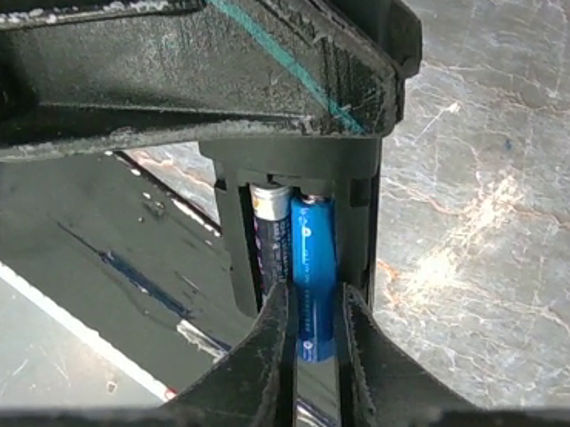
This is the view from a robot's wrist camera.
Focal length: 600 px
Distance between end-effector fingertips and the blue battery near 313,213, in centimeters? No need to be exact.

3 centimeters

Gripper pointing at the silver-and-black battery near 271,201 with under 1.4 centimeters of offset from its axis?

no

